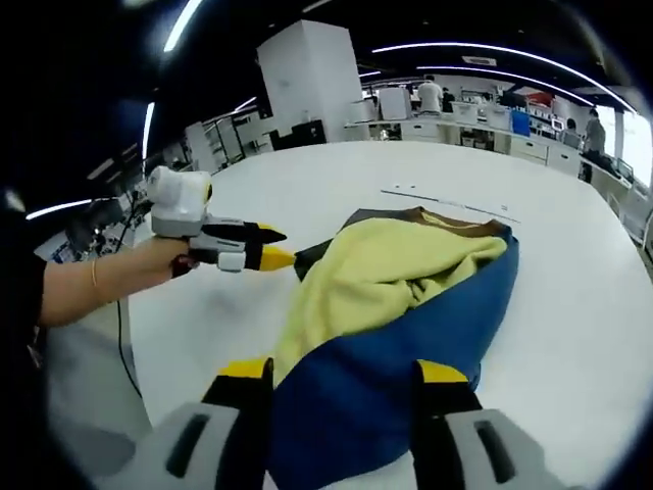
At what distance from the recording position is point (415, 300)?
0.18 metres

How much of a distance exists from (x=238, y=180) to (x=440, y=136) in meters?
2.01

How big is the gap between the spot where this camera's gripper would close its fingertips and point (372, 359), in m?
0.01

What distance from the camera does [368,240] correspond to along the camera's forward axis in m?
0.26

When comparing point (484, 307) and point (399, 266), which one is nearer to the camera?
point (484, 307)

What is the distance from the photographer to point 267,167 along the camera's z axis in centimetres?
93.8

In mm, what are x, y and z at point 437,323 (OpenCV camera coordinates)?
(66, 41, 130)

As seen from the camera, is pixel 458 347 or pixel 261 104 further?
pixel 261 104

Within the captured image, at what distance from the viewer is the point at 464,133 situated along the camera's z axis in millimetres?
3281

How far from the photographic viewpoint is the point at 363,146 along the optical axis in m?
0.88

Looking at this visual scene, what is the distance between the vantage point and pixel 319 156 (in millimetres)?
858

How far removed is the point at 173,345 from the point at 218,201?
0.61 metres

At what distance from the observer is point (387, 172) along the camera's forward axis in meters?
0.53

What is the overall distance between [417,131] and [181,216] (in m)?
2.30

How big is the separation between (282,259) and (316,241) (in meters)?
0.10

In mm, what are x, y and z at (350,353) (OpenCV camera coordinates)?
(8, 58, 128)

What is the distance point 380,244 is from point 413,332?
0.462 feet

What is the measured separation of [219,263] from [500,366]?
290 millimetres

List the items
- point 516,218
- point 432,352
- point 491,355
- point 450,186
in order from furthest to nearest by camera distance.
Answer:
point 450,186
point 516,218
point 491,355
point 432,352

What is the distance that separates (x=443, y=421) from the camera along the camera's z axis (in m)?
0.05

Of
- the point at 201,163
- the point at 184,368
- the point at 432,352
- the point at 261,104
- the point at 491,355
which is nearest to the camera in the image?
the point at 432,352

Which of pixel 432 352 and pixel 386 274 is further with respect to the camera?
pixel 386 274

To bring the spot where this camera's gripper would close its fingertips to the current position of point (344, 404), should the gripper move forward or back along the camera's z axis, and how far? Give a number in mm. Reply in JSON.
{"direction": "back", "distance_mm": 20}

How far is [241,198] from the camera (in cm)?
62.4

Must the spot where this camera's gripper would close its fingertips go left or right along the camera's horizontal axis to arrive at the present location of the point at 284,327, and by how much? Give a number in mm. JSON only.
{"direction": "left", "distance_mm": 65}

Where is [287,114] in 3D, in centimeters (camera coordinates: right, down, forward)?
(-73.2, -209.7, 247.6)

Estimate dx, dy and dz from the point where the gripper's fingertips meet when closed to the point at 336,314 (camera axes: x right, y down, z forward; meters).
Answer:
(-0.013, -0.014, 0.037)
